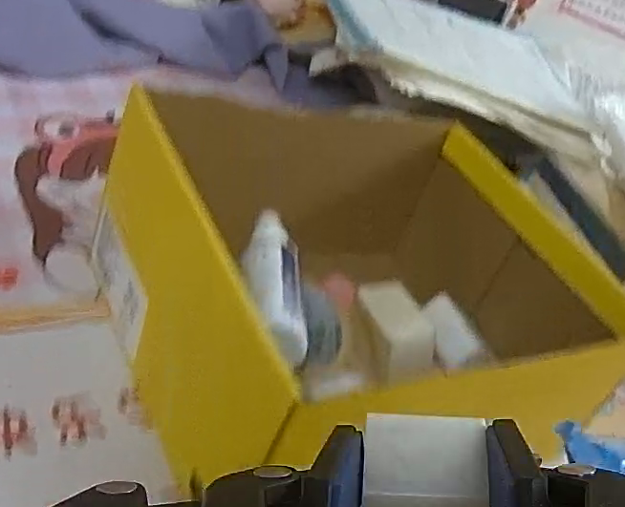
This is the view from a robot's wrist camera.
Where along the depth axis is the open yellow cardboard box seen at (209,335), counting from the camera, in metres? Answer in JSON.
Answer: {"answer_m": 0.284}
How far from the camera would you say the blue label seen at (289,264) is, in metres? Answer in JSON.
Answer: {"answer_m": 0.369}
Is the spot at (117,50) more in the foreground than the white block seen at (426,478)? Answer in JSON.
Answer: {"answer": false}
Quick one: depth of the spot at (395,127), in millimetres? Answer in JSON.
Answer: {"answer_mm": 475}
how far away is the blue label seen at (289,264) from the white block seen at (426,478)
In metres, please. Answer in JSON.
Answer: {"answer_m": 0.248}
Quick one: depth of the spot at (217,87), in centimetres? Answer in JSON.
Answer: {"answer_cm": 69.8}
